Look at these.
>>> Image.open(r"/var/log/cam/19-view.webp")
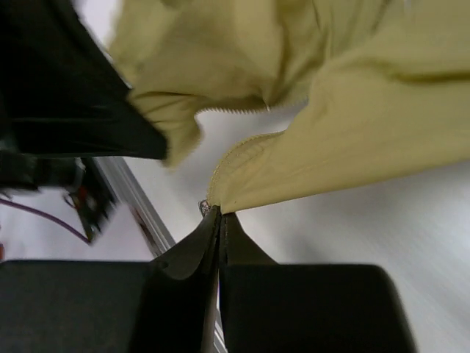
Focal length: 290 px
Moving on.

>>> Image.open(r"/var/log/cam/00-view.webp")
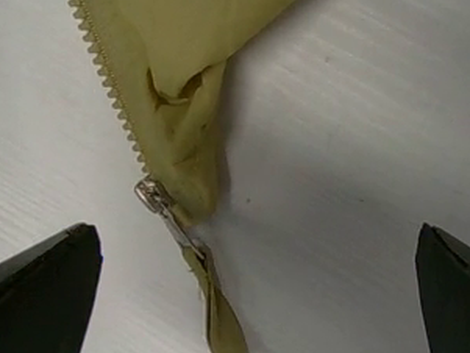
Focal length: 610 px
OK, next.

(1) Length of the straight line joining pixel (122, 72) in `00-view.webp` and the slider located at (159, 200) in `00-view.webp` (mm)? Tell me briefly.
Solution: About 40 millimeters.
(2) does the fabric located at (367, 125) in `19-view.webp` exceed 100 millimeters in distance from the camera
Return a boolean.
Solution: True
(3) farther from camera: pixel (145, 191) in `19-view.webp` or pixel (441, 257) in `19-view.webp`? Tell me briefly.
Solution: Probably pixel (145, 191) in `19-view.webp`.
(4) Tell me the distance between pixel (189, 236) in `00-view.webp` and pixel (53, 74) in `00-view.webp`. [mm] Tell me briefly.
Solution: Approximately 66 millimeters.
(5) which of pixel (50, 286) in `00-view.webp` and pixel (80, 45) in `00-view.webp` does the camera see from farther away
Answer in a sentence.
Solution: I'd go with pixel (80, 45) in `00-view.webp`.
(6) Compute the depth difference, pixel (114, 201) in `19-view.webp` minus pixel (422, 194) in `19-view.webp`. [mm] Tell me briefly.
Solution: By about 237 millimeters.
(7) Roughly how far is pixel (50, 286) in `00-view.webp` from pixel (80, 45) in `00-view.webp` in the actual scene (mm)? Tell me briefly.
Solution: Around 88 millimeters.
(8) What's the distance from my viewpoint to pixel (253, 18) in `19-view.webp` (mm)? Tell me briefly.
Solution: Close to 222 millimeters.
